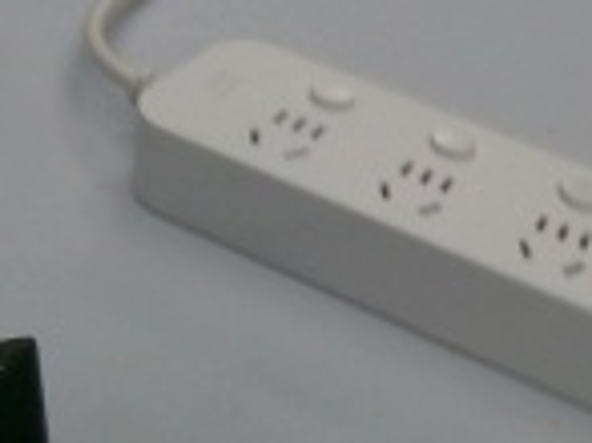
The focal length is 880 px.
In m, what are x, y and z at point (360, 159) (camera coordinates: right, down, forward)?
(0.019, -0.018, 0.256)

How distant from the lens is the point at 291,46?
0.373 m

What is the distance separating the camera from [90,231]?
0.861ft

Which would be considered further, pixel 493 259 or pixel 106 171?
pixel 106 171

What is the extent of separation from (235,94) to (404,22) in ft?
0.518

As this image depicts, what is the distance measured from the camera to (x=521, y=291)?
8.75 inches

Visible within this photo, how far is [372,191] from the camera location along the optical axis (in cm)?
24.4

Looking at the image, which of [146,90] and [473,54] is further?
[473,54]

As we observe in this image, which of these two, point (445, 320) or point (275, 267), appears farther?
point (275, 267)

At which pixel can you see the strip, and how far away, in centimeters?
(481, 235), 23.5 centimeters

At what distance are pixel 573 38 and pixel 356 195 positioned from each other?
0.749ft

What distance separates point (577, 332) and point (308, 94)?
4.48 inches

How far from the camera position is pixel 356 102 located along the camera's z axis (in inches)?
11.05

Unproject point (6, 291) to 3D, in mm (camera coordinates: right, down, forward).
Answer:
(-78, 19, 239)

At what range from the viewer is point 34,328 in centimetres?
22.9

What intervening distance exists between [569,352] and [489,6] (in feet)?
0.835

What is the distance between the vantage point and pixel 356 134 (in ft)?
0.874

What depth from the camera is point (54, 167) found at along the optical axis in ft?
0.936
